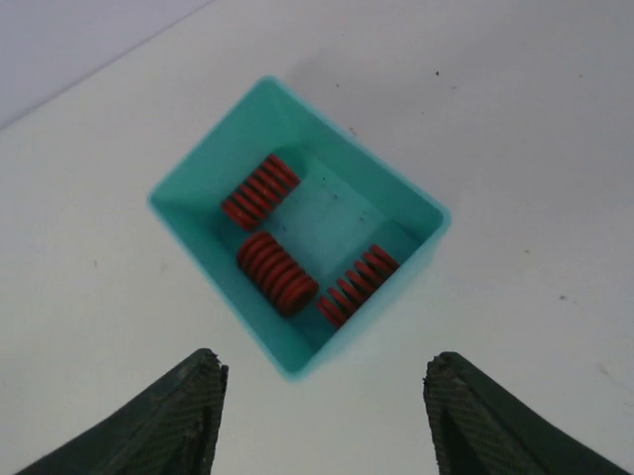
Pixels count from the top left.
Is point (477,347) at less than 11 inches from the camera?
Yes.

Point to a thinner spring, then give the depth in inches.
(260,190), 10 inches

Find any large spring. Give the pixel, then the depth in inches.
(276,273), 9 inches

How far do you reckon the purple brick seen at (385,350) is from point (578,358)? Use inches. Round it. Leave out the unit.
Purple brick not found.

What is the depth value of point (398,33)? Use inches. Round it. Leave out the unit.
12

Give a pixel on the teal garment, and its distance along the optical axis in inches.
Not found.

Give a pixel on the teal bin, and its distance along the optical axis in inches.
(208,252), 9 inches

